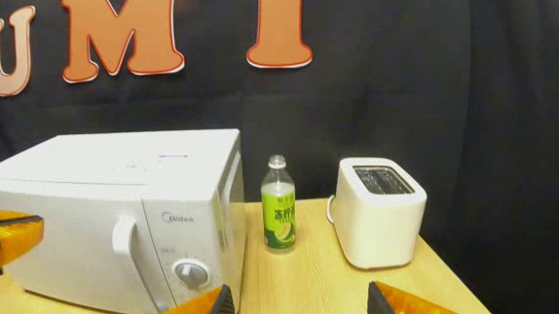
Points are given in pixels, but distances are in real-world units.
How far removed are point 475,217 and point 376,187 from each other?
0.47m

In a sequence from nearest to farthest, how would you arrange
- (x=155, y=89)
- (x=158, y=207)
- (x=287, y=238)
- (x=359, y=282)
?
(x=158, y=207), (x=359, y=282), (x=287, y=238), (x=155, y=89)

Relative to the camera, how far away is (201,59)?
674 mm

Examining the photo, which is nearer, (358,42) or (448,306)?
(448,306)

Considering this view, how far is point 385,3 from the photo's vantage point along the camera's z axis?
647mm

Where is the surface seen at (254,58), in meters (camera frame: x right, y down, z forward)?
(-0.059, -0.259, 0.684)

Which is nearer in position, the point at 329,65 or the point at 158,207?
the point at 158,207

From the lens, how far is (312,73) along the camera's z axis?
2.311 feet

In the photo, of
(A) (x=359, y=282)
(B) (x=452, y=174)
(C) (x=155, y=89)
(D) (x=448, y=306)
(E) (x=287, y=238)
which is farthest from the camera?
(B) (x=452, y=174)

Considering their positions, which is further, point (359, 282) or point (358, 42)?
point (358, 42)

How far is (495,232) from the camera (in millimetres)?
667

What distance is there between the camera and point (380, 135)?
0.77 m

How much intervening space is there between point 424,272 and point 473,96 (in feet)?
1.85

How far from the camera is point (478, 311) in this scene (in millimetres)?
356

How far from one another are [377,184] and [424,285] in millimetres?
227

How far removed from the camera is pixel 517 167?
1.975ft

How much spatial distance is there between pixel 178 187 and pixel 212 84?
0.43 m

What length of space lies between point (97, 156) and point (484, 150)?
0.89 m

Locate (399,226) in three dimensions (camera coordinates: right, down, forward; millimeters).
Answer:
(200, 134, 475)

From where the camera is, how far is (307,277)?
0.51m

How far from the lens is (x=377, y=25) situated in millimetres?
668

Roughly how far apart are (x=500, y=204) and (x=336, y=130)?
0.50 meters

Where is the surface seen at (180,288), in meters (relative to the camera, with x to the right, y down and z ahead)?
(-0.132, 0.197, 0.360)
